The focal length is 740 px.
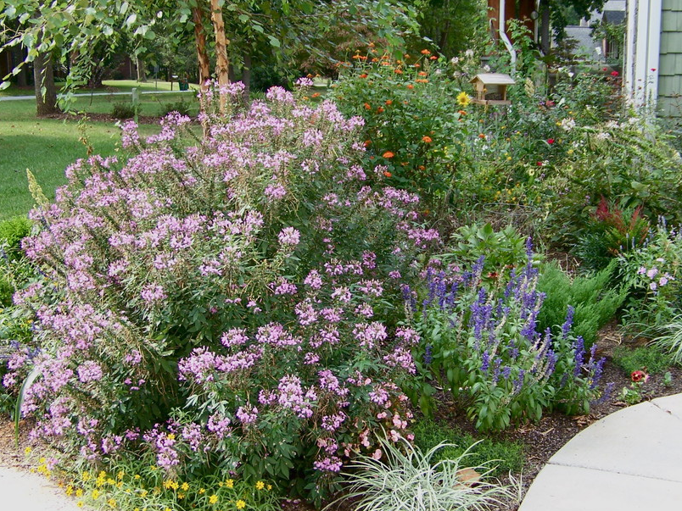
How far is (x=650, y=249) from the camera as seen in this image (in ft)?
15.4

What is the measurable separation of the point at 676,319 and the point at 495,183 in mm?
2431

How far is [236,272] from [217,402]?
0.51 meters

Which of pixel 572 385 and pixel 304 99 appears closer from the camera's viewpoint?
pixel 572 385

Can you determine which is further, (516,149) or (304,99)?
(516,149)

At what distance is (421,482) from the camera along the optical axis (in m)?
2.94

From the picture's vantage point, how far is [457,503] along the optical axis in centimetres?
287

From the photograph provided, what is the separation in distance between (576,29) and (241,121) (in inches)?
1674

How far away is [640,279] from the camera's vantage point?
15.5 feet

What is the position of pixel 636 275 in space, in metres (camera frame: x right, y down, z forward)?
(1.86, 0.13, 4.66)

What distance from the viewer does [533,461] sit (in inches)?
131

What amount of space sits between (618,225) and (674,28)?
3027 mm

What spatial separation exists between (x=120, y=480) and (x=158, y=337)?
578 millimetres

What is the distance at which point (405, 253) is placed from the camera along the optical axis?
12.7 feet

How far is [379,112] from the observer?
534 centimetres

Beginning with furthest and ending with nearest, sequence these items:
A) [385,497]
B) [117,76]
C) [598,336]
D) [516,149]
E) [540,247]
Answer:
1. [117,76]
2. [516,149]
3. [540,247]
4. [598,336]
5. [385,497]

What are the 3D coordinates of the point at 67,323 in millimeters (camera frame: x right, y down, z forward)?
(-1121, 278, 3043)

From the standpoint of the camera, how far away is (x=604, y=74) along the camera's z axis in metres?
7.86

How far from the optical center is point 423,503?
2862mm

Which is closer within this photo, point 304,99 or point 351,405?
point 351,405

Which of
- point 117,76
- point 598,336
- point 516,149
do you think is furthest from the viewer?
point 117,76

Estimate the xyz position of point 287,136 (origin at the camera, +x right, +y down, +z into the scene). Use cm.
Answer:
(-24, -54, 333)

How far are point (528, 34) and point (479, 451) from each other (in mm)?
11394
